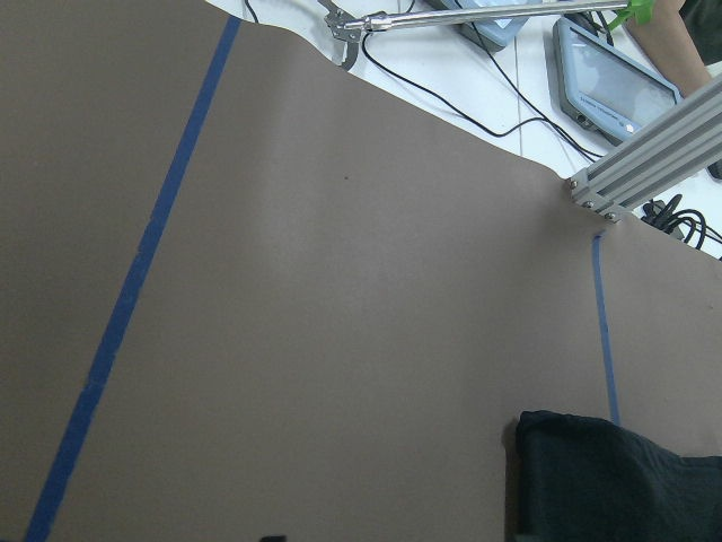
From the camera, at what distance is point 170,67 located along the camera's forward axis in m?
0.385

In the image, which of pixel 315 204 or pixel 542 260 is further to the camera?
pixel 542 260

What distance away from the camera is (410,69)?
0.692 metres

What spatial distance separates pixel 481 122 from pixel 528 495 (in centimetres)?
50.4

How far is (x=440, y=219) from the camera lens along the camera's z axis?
1.483ft

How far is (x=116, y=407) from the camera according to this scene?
0.280 metres

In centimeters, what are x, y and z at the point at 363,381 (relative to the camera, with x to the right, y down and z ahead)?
(0.2, 7.2, 35.5)

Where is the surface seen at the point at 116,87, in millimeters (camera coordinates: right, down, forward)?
(-167, -128, 358)

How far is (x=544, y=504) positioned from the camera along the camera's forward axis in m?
0.372

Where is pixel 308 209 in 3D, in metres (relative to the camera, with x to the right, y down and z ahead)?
(-0.040, -0.048, 0.391)

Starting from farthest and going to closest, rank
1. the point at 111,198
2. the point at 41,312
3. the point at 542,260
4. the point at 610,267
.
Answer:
1. the point at 610,267
2. the point at 542,260
3. the point at 111,198
4. the point at 41,312

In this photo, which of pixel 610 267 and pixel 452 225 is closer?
pixel 452 225

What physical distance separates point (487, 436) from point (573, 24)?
79.9cm

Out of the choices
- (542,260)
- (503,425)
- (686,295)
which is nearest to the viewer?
(503,425)

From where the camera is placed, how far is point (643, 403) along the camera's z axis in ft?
1.566

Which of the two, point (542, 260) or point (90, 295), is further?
point (542, 260)

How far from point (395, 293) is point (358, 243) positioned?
47mm

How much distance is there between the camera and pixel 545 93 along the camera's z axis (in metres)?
0.823

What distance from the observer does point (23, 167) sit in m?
0.308

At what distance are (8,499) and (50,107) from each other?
230mm

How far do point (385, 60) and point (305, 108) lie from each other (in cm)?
29.3

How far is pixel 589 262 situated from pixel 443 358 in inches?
8.81

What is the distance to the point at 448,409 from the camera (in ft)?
1.238
